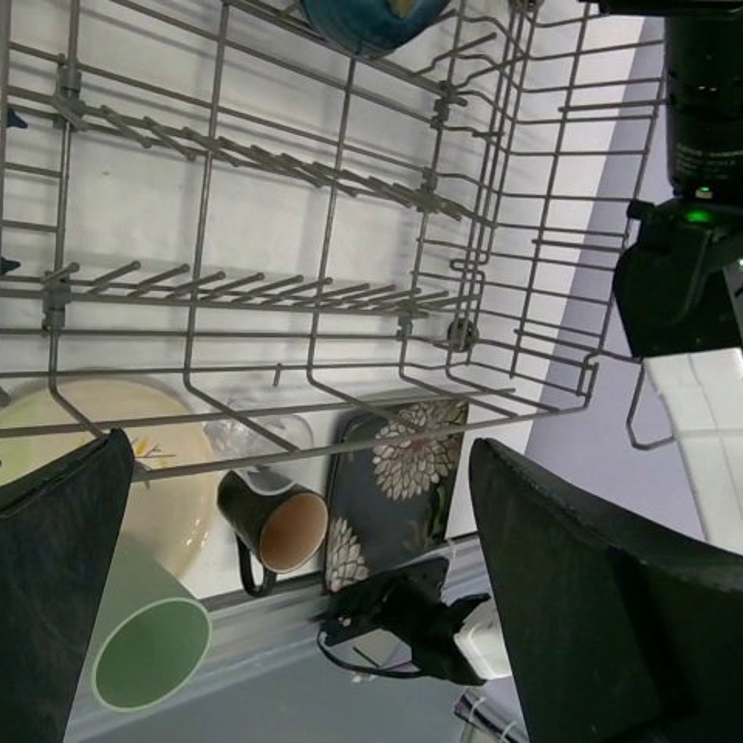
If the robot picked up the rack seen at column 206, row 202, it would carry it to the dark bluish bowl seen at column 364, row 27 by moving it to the right in the frame.
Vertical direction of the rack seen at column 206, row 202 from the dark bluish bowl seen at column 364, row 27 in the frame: down
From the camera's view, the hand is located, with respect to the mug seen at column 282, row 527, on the right.
